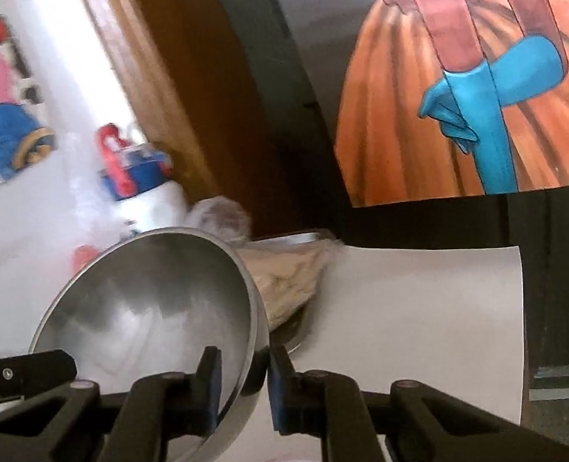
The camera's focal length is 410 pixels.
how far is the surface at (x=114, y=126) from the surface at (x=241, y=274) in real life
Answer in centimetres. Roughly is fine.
Just about 42 centimetres.
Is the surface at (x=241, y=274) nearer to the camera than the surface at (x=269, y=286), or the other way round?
Closer: the surface at (x=241, y=274)
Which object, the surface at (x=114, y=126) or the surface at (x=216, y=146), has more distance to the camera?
It's the surface at (x=216, y=146).
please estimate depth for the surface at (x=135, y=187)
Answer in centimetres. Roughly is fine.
I'd estimate 49 centimetres.
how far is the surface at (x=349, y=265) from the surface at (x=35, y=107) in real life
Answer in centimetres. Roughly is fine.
About 45 centimetres.
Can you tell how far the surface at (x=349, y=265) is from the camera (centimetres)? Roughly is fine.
The depth is 46 centimetres.
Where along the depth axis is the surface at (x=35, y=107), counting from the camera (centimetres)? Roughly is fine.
I'd say 46 centimetres.
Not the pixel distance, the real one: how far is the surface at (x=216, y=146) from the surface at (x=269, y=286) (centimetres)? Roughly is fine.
About 27 centimetres apart.
